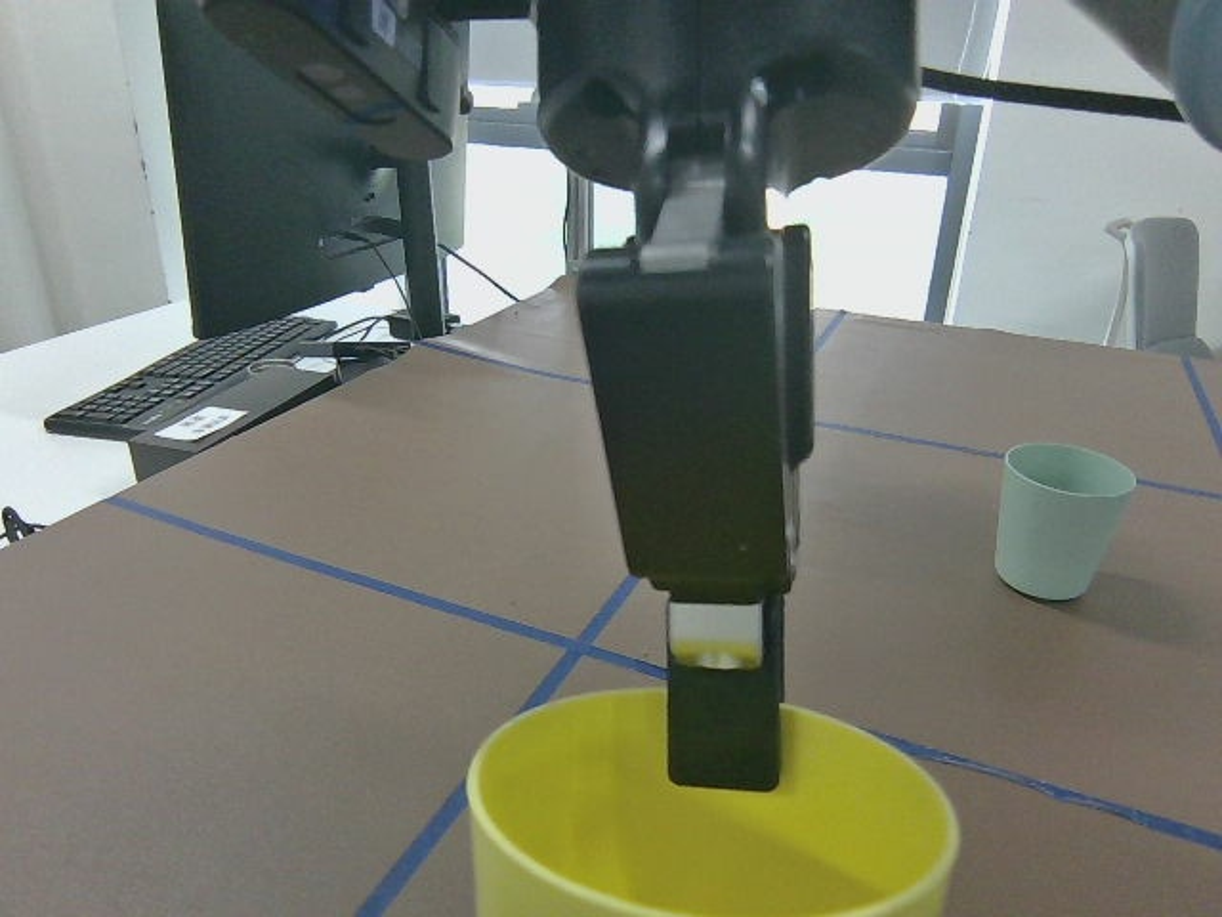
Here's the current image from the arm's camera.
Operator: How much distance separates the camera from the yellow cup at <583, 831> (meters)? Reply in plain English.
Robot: The yellow cup at <583, 831> appears at a camera distance of 0.166 meters.
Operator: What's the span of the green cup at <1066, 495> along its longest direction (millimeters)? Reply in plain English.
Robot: The estimate for the length of the green cup at <1066, 495> is 102 millimeters.
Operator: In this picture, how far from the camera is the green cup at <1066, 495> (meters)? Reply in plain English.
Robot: The green cup at <1066, 495> is at a depth of 0.542 meters.
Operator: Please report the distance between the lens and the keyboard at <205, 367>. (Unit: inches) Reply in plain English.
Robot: The distance between the lens and the keyboard at <205, 367> is 44.5 inches.
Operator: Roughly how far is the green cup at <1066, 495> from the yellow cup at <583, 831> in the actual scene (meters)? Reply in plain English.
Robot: The estimated distance from the yellow cup at <583, 831> to the green cup at <1066, 495> is 0.473 meters.
